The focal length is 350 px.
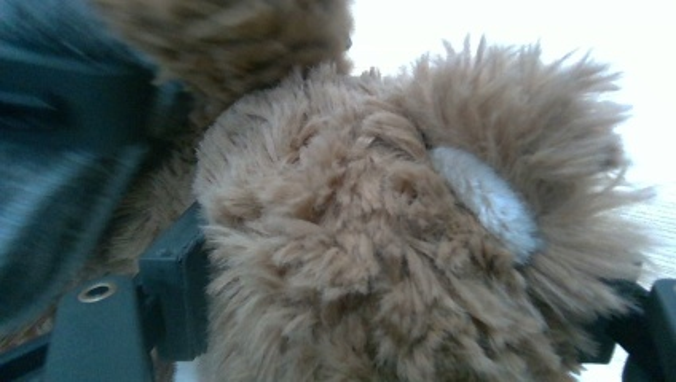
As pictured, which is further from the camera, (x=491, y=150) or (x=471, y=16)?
(x=471, y=16)

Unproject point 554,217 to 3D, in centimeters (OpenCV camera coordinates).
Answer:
(3.8, 0.5, 6.1)

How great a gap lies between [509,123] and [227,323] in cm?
6.3

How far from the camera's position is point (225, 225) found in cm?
6.7

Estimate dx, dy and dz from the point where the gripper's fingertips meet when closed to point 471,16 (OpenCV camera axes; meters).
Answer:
(0.117, -0.171, 0.212)

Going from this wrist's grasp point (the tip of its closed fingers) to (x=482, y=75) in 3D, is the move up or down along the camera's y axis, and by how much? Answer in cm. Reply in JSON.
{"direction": "up", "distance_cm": 2.8}

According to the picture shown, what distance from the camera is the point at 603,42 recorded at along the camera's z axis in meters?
0.239

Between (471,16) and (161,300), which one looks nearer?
(161,300)

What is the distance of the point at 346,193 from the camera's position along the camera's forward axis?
0.062 metres

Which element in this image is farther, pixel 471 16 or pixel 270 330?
pixel 471 16

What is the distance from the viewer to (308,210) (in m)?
0.062

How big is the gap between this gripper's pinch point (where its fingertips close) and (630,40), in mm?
247

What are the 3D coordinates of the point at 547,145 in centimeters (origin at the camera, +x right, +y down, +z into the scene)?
(3.7, -0.8, 6.1)

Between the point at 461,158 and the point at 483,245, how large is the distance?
16 millimetres

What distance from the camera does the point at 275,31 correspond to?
7.4 centimetres

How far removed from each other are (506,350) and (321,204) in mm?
38

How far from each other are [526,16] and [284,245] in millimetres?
328

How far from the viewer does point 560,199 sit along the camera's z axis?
61 millimetres

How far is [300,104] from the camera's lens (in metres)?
0.074

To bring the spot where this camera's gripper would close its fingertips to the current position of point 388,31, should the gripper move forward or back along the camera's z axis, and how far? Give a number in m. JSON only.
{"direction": "forward", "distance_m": 0.248}

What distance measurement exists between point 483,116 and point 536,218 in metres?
0.020

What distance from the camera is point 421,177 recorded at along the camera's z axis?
0.198 ft

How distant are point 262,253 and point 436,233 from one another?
0.030 meters

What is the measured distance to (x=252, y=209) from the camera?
66 mm

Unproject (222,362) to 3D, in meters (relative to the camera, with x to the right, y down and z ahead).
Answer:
(-0.021, 0.032, 0.063)
